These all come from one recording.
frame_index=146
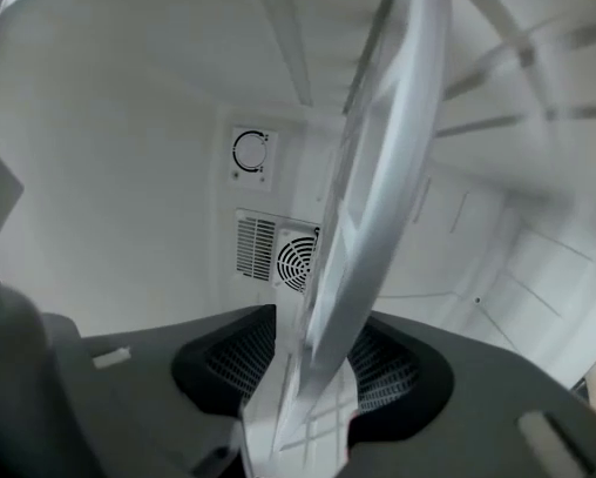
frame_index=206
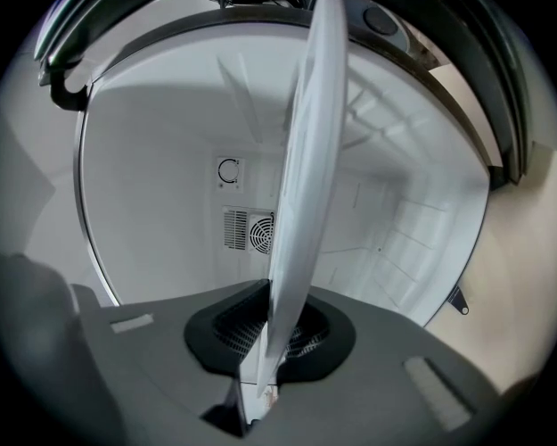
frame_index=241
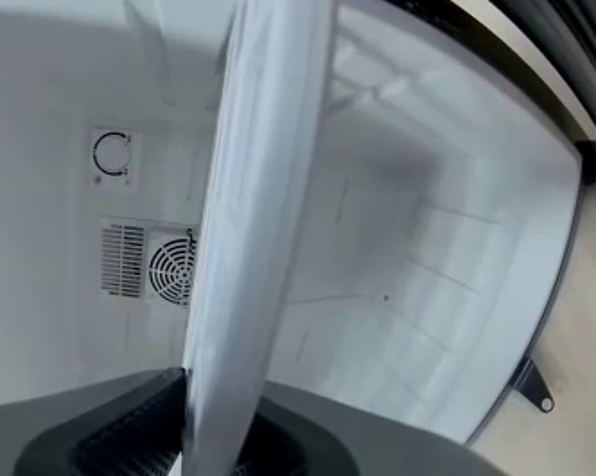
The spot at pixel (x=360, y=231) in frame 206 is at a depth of 29 cm.
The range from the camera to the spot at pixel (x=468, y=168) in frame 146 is 15 cm.
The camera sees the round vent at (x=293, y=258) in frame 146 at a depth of 22 cm.
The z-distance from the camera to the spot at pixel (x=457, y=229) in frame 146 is 19 cm.
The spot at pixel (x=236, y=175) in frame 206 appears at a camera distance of 25 cm.
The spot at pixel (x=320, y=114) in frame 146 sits 16 cm from the camera.
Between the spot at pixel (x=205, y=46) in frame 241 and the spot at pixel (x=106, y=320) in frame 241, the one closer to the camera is the spot at pixel (x=205, y=46) in frame 241.
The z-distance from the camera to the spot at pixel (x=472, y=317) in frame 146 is 19 cm.
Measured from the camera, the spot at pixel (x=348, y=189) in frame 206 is 26 cm away.
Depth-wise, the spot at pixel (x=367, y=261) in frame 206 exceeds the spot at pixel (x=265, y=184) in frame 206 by 6 cm.
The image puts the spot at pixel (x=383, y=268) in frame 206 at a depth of 26 cm.
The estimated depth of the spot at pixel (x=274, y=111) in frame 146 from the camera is 16 cm.
